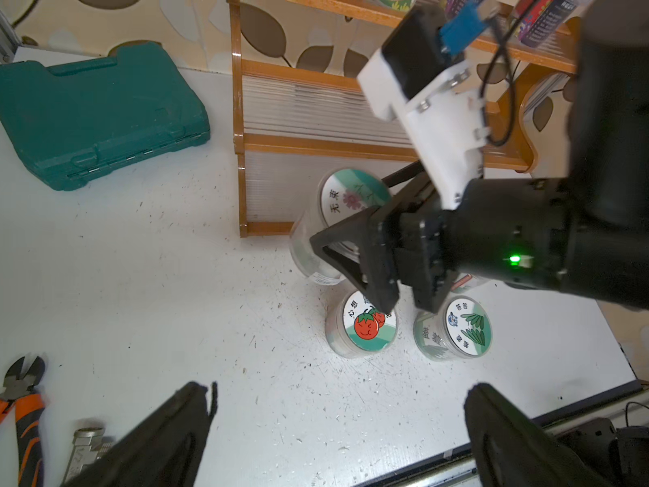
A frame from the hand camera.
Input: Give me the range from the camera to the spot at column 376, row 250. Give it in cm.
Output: 17.4 centimetres or so.
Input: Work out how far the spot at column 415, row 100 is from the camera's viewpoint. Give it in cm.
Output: Roughly 15.1 centimetres.
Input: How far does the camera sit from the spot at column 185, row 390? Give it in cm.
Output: That's 8.9 centimetres.
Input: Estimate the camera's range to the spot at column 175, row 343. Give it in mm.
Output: Estimated at 370 millimetres.
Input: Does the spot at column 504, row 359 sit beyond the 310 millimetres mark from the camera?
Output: Yes.
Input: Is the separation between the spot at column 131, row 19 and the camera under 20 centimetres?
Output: No.
